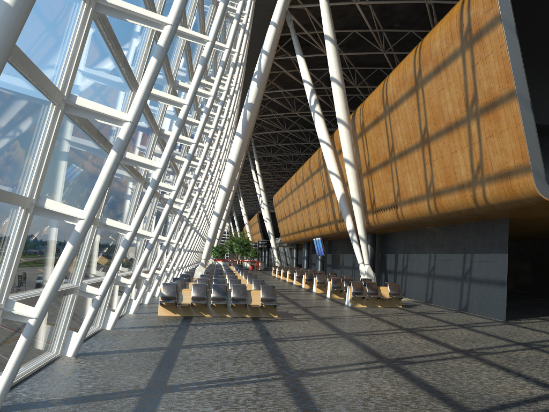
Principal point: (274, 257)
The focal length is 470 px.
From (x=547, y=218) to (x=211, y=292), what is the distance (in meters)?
9.90

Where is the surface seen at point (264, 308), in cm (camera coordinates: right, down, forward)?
(-28, 143, 1315)

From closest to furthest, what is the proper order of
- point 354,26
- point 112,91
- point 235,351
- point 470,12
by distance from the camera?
point 112,91, point 235,351, point 470,12, point 354,26

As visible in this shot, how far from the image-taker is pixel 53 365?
6.91 m

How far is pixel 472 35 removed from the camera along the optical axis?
36.1ft

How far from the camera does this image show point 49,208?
4.85m

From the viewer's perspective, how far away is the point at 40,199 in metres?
4.91

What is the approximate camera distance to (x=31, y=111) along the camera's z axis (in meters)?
4.44

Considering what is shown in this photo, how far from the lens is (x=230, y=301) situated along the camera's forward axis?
43.0 feet

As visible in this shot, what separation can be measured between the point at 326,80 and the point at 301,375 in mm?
39729

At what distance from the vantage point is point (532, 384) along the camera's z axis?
263 inches

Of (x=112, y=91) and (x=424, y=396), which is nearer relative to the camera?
(x=424, y=396)

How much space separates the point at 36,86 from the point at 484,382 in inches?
259

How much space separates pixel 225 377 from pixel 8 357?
2684 millimetres

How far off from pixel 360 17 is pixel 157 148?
82.9 feet

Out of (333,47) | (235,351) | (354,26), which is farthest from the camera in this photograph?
(354,26)

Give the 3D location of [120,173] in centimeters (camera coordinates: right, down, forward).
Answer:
(-272, -149, 833)

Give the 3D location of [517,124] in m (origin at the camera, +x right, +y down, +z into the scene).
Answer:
(5.22, -2.86, 10.16)

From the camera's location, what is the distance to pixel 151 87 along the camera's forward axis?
5.02 metres

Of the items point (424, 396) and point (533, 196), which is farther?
point (533, 196)

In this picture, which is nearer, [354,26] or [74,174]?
[74,174]

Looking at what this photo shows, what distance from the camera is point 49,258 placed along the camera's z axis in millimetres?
6026

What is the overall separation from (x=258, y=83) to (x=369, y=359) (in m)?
14.3
